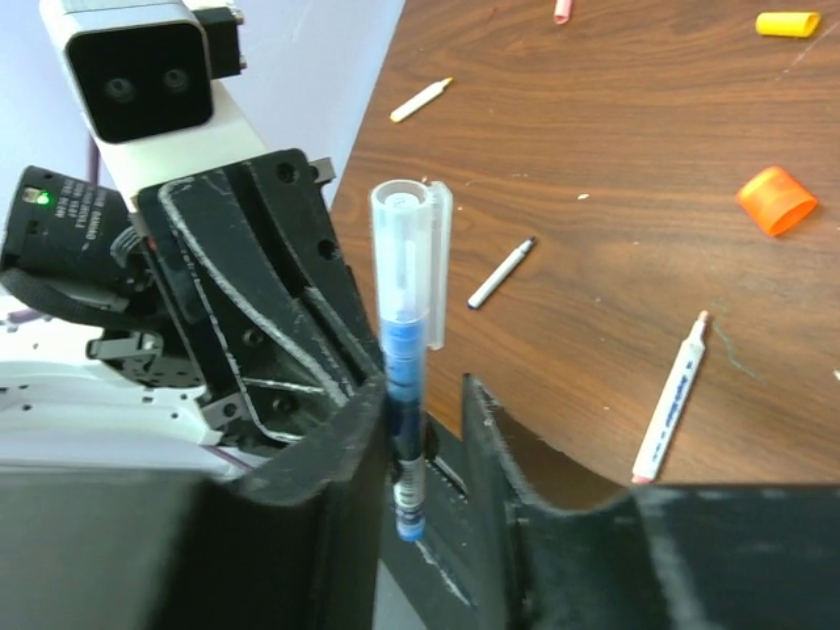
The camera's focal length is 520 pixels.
Depth-wise, of the orange cap at <777, 202> and the pink cap at <558, 20>, the nearer is the orange cap.
The breadth of the orange cap at <777, 202> is about 3.4 cm.
The distance between the lens and the blue pen at <410, 210> is 9.1 cm.
